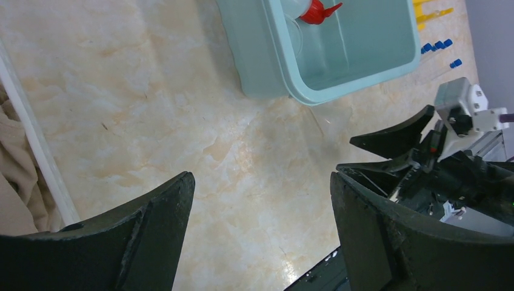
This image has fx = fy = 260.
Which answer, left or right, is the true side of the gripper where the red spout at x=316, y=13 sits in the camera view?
Right.
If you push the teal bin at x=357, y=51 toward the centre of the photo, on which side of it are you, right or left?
Right.
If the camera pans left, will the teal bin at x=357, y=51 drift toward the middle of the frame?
No.
